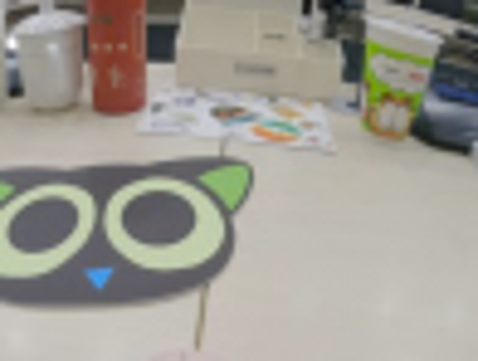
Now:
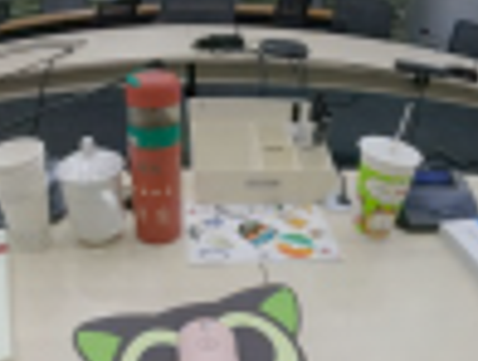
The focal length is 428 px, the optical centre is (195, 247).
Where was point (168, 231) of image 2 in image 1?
[124, 100]
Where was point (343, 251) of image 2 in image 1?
[337, 144]
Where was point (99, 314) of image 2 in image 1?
[7, 165]
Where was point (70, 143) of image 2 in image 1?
hidden
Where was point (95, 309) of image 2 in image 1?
[6, 162]
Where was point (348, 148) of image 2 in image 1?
hidden
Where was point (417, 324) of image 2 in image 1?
[421, 236]
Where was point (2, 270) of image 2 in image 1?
out of view
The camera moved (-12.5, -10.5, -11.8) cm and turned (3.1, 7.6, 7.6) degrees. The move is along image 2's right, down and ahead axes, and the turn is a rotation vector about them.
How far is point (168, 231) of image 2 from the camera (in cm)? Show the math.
Match in image 1: (124, 100)
Lens distortion: too large to triangulate
Depth by eye ≈ 56.3 cm
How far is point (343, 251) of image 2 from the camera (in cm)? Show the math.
Match in image 1: (337, 144)
Lens distortion: too large to triangulate
Depth by eye ≈ 56.6 cm
